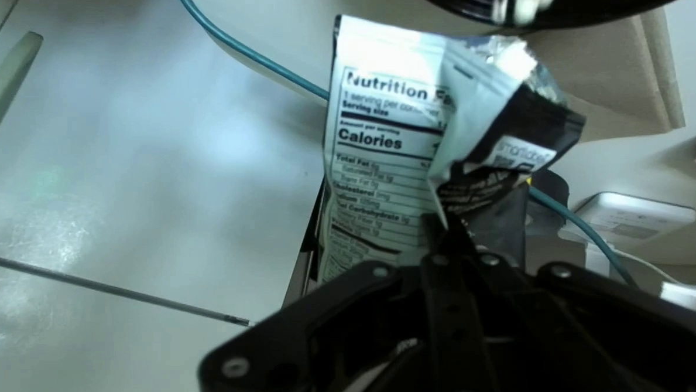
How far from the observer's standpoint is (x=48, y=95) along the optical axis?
34.52 inches

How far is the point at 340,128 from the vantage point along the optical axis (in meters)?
0.151

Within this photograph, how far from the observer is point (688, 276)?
2.074 ft

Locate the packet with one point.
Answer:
(387, 137)

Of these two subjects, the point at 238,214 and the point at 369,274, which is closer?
the point at 369,274

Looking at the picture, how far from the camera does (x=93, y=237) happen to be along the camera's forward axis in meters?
0.893

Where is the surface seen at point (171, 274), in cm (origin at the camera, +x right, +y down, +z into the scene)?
(-38.3, 17.1, 94.5)

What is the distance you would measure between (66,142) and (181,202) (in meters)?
0.246

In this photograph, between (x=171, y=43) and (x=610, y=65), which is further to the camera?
(x=171, y=43)

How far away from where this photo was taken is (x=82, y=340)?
0.874 meters

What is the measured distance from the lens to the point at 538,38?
1.010 feet

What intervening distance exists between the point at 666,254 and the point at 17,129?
114.7 cm

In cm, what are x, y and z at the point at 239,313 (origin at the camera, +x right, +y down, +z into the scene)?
(-24.9, 27.2, 99.9)

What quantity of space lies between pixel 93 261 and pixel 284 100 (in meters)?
0.553

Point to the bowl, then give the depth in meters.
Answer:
[616,9], 0.210 meters

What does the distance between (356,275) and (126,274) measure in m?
0.931

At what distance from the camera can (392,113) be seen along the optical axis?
0.146 meters

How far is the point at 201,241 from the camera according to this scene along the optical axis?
0.976 meters

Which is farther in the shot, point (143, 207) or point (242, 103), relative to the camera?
point (242, 103)
